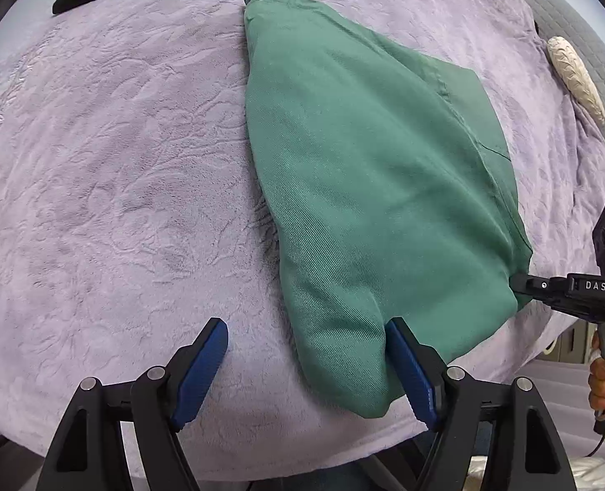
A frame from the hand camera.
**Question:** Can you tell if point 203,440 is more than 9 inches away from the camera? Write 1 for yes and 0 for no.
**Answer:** 0

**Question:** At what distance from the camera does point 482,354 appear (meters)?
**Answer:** 0.165 meters

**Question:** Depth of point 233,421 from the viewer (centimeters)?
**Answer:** 11.8 centimeters

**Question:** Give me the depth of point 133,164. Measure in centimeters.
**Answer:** 15.1 centimeters

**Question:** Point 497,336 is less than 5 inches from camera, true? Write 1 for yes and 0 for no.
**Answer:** 0

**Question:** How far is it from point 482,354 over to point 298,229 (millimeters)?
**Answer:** 192 millimeters

